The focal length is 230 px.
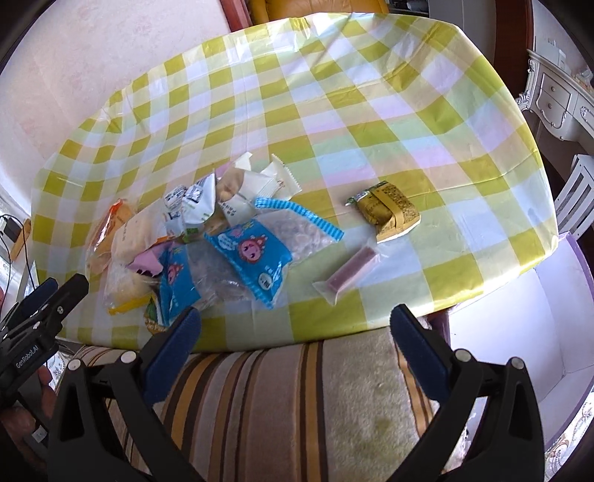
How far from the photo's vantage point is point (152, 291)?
0.175 m

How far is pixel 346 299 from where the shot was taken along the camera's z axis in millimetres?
171

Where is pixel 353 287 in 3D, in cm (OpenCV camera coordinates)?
(4.5, 3.4, 17.4)

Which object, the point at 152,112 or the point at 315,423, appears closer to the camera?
the point at 315,423

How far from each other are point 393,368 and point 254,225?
143 mm

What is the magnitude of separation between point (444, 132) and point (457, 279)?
212 millimetres

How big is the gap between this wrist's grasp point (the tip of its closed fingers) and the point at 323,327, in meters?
0.048

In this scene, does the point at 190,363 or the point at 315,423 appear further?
the point at 190,363

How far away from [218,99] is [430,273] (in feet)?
1.665

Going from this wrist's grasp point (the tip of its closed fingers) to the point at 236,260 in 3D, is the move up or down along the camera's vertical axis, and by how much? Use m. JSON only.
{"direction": "up", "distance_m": 0.024}

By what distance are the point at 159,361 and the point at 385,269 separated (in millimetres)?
167

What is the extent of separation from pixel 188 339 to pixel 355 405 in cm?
9.7

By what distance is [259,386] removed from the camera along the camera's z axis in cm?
12.4

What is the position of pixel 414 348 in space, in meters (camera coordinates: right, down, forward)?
(0.049, 0.043, 0.078)

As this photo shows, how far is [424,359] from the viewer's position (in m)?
0.069

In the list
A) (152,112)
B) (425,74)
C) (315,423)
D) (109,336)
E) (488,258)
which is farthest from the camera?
(152,112)

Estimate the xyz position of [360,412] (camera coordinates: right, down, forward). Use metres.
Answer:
(0.036, 0.094, 0.099)

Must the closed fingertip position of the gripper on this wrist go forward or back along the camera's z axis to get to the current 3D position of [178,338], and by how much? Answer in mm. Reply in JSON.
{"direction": "back", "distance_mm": 48}

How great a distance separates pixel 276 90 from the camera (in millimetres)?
383

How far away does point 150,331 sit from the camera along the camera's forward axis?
0.547 ft

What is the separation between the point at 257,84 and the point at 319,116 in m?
0.209

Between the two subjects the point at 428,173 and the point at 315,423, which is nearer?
the point at 315,423

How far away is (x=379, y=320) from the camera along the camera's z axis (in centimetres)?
15.9

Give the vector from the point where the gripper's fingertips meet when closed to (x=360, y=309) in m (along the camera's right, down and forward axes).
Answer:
(0.048, 0.013, 0.036)

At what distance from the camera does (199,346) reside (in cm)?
17.6

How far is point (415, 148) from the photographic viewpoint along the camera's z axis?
0.782 feet

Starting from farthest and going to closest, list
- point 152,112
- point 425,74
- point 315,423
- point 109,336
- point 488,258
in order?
point 152,112 > point 425,74 > point 109,336 > point 488,258 > point 315,423
